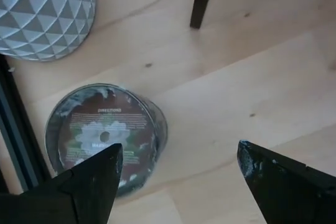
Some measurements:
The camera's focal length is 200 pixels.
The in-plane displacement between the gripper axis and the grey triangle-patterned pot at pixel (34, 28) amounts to 11 centimetres to the left and 7 centimetres up.
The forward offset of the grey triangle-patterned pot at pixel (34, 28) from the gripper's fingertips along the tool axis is 7 centimetres.
